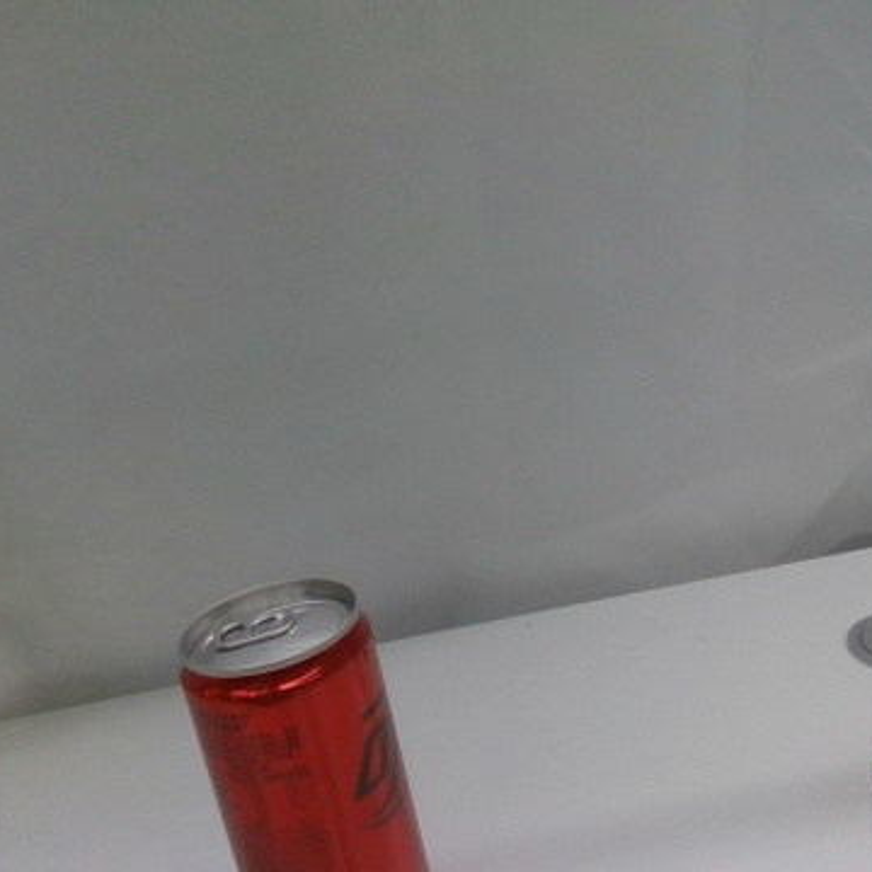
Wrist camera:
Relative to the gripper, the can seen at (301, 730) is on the left.
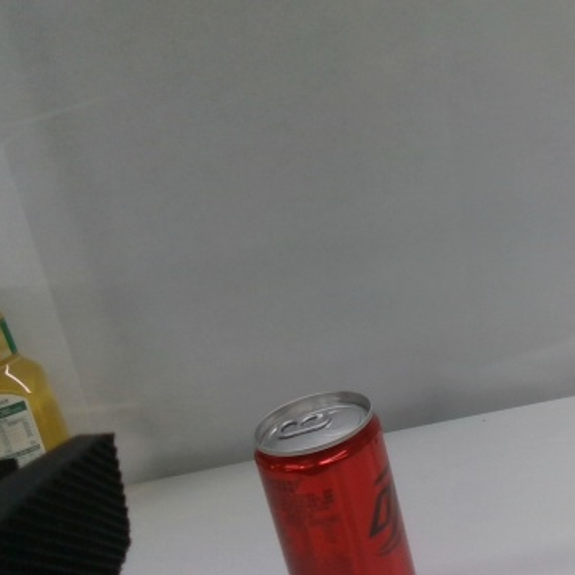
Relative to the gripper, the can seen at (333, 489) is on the left.
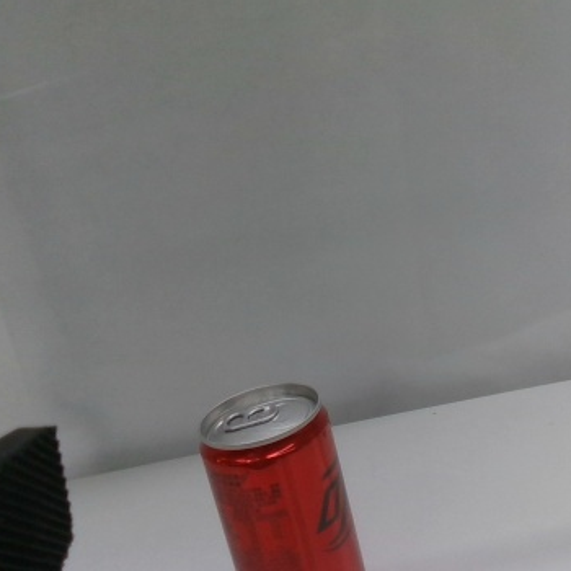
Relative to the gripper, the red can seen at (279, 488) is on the left.
